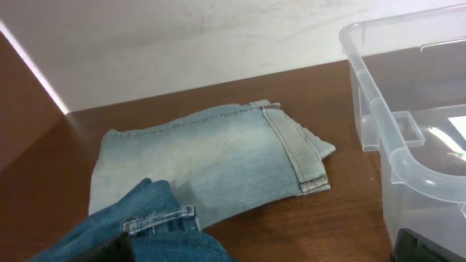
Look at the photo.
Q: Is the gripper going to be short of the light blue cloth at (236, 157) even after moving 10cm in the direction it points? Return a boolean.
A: True
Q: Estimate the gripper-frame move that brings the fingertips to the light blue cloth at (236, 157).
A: Left by 3.8cm; down by 8.5cm; forward by 22.9cm
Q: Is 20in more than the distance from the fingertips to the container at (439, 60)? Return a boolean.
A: True
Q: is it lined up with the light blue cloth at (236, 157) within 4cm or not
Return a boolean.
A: False
